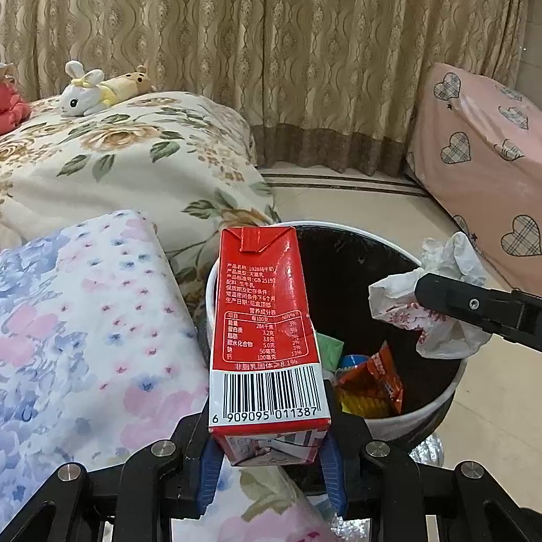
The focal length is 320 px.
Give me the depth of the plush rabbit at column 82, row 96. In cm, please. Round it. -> Estimated at 69 cm.
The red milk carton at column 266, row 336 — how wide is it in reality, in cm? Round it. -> 3 cm
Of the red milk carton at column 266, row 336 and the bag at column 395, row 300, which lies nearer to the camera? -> The red milk carton is nearer.
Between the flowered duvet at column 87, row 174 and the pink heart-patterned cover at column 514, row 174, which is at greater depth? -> The pink heart-patterned cover, I'd say.
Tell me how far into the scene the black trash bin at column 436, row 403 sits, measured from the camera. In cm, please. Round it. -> It's roughly 17 cm from the lens.
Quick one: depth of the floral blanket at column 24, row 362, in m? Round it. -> 0.20 m from the camera.
